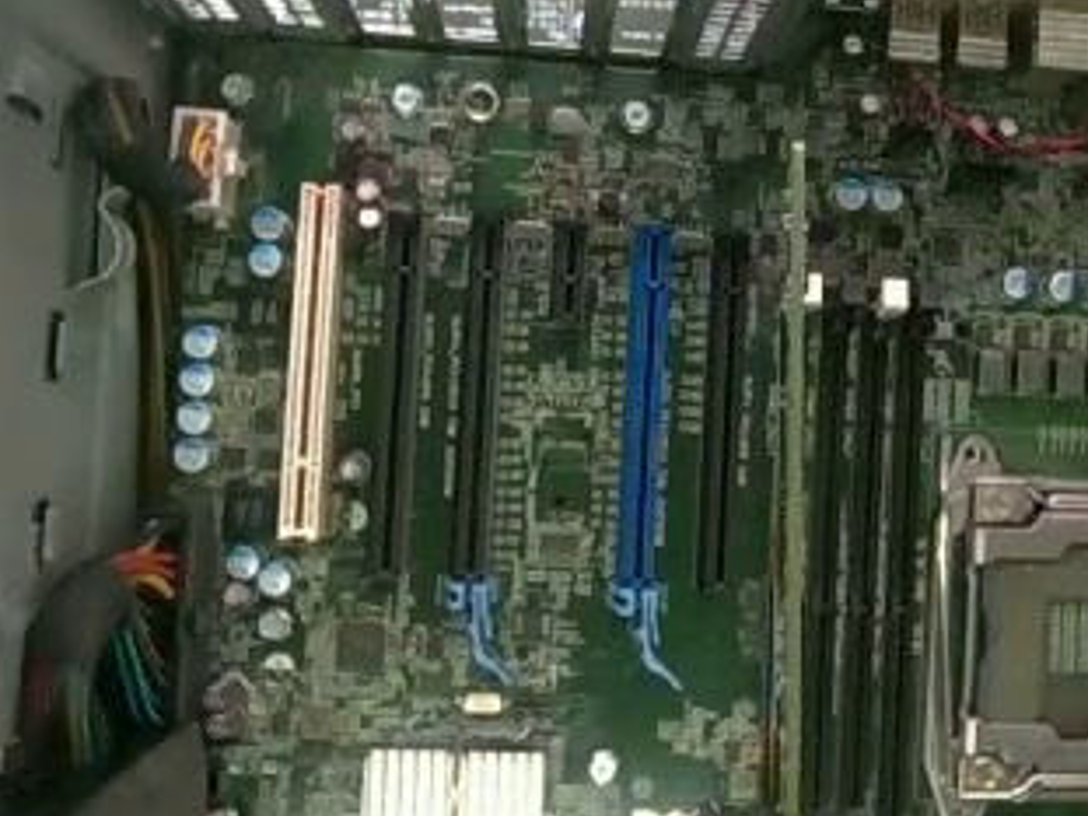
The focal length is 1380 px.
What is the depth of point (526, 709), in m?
0.344
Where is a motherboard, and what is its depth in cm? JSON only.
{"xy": [690, 302], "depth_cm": 35.5}
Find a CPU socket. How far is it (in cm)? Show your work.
Position in the image: (1068, 628)
Opposite edges: (1074, 481), (1074, 800)
Size in pixels = 800 − 481 = 319 px
Real size ≈ 8.2 cm
Depth = focal length × real size / size in pixels = 1380 × 8.2 / 319 = 35.5 cm
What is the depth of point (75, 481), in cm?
29.5
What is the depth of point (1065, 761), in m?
0.357
